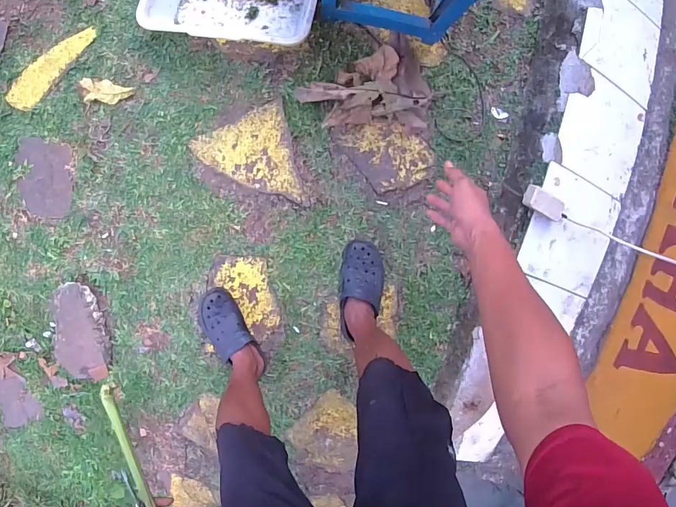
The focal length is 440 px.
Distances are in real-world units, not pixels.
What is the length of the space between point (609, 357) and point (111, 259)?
4.938 ft

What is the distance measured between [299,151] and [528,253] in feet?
2.152

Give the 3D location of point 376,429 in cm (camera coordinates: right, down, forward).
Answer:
(6.4, 27.0, 64.7)

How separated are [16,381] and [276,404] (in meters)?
1.053

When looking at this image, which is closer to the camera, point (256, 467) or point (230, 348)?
point (256, 467)

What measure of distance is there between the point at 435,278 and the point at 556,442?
1.006 m

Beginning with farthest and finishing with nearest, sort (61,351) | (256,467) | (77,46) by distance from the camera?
(61,351) > (77,46) > (256,467)

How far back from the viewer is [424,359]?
4.247 feet

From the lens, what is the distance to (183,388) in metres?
1.223

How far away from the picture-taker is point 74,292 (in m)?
1.168

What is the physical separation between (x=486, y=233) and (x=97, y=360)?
1.236 metres

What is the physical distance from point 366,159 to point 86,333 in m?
0.989

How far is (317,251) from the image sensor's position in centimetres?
120.5

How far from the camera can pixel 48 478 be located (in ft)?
4.671

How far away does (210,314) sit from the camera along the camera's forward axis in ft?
3.694

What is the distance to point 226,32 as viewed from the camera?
42.26 inches

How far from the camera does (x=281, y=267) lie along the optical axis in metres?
1.205

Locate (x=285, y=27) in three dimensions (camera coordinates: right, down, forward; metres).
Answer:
(-0.123, -0.618, 1.082)

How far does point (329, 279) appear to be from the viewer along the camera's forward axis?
122.3 centimetres

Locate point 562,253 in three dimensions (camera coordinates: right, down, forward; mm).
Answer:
(620, -24, 1111)

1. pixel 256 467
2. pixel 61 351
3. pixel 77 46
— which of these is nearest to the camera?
pixel 256 467

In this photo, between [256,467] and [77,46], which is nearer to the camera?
[256,467]

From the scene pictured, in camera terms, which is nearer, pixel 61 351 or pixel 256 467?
pixel 256 467
